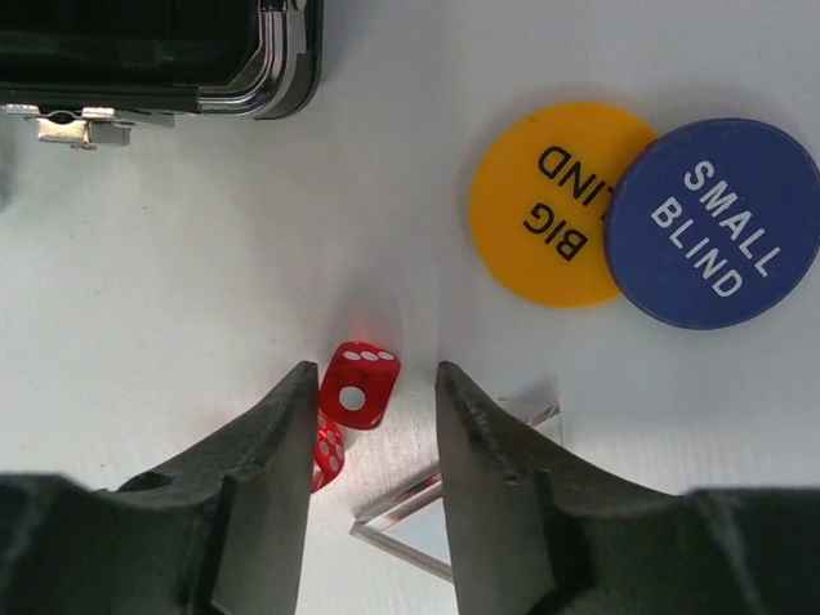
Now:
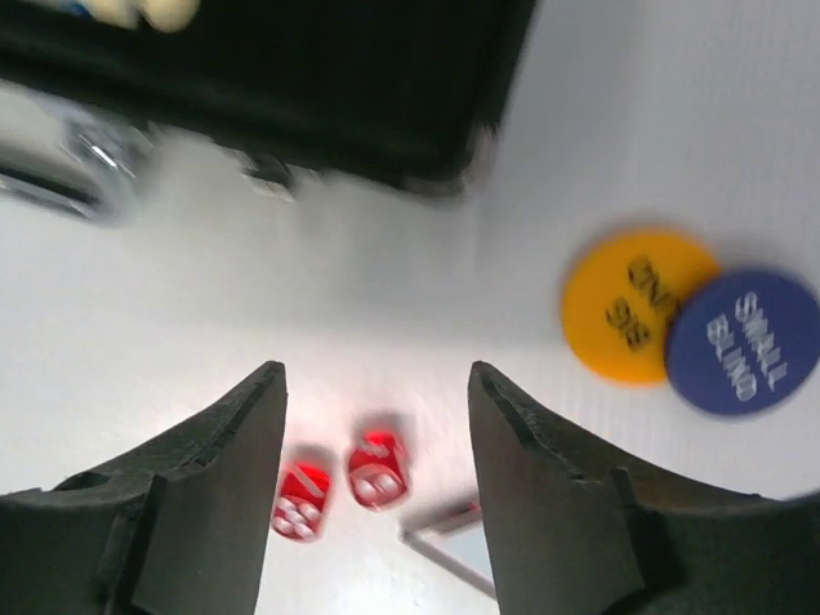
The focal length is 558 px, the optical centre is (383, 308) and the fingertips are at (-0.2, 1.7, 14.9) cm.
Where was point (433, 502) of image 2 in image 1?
[379, 482]
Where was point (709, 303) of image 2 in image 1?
[649, 184]
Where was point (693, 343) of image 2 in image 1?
[642, 241]
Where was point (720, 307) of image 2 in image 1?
[665, 190]
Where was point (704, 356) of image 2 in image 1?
[661, 253]
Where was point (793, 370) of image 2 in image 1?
[790, 254]
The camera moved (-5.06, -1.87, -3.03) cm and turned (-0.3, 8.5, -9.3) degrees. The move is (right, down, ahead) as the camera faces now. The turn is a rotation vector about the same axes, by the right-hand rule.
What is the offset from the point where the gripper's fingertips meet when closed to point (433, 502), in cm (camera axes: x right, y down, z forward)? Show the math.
Same point in image 1: (379, 482)
Lens distortion: small
Corrected for the turn = (379, 482) rotated by (0.3, -8.5, 9.3) degrees = (267, 472)
Shift in x = 267 - 433 = -166 px
Pixels from centre = 267 - 383 = -116 px
Depth = (focal length * move right - pixels from centre * move ahead) / shift = (558 * (-5.06) - (-116) * (-3.03)) / (-166) = (-2823.48 - 351.48) / (-166) = -3174.96 / (-166) = 19.1 cm
Right of the camera = (x - centre x) * depth / focal length = (433 - 383) * 19.1 / 558 = 1.7 cm
Down from the camera = (y - centre y) * depth / focal length = (502 - 308) * 19.1 / 558 = 6.6 cm
From the fingertips = (right, down, depth) - fingertips = (1.7, 6.6, 19.1) - (-0.2, 1.7, 14.9) = (1.9, 4.9, 4.2) cm
Between the fingers? no
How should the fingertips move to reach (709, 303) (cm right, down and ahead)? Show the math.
Same point in image 1: (649, 184)
Lens distortion: small
Corrected for the turn = (649, 184) rotated by (0.3, -8.5, 9.3) degrees = (569, 224)
Shift in x = 569 - 709 = -140 px
Pixels from centre = 569 - 383 = 186 px
Depth = (focal length * move right - pixels from centre * move ahead) / shift = (558 * (-5.06) - 186 * (-3.03)) / (-140) = (-2823.48 - (-563.58)) / (-140) = -2259.9 / (-140) = 16.1 cm
Right of the camera = (x - centre x) * depth / focal length = (709 - 383) * 16.1 / 558 = 9.4 cm
Down from the camera = (y - centre y) * depth / focal length = (303 - 308) * 16.1 / 558 = -0.1 cm
From the fingertips = (right, down, depth) - fingertips = (9.4, -0.1, 16.1) - (-0.2, 1.7, 14.9) = (9.6, -1.8, 1.2) cm
Between the fingers? no
